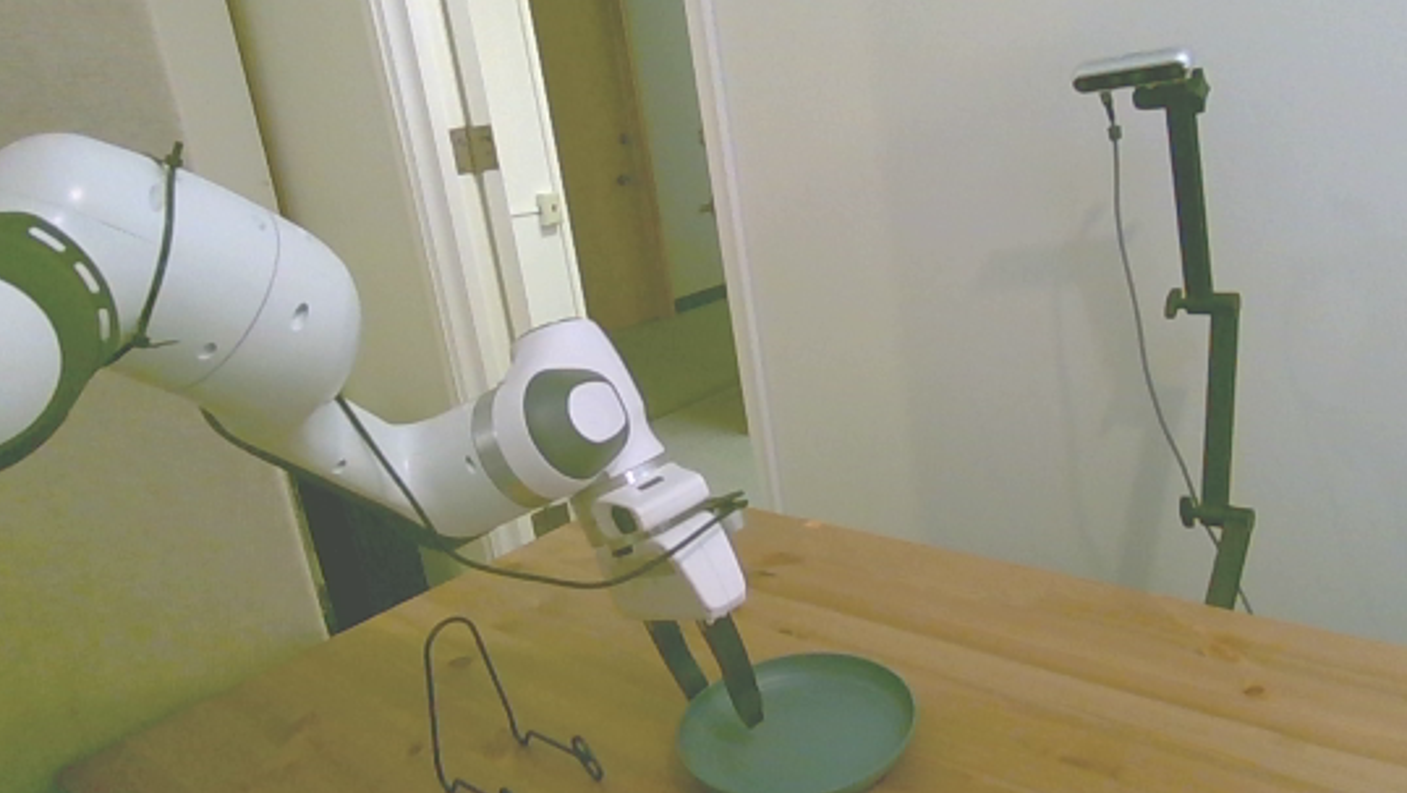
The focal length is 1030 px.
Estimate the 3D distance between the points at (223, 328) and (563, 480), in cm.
26.3
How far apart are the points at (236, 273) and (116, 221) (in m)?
0.056
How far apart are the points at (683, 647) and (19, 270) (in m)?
0.596
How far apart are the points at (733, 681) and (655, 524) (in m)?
0.144
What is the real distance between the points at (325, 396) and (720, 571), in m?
0.309
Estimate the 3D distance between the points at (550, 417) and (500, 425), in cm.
3.6
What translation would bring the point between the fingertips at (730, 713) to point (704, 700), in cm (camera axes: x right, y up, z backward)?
-2.5, 0.0, -3.3
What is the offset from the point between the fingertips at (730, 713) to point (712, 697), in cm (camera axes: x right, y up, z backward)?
-1.8, 0.1, -3.7
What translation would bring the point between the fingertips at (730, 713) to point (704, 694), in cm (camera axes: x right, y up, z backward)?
-2.5, 0.4, -3.4
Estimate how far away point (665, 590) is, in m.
0.809
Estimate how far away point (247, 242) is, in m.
0.516
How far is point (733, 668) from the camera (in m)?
0.799
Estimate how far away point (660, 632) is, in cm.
87.6
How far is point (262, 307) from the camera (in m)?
0.522
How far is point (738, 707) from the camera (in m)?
0.801
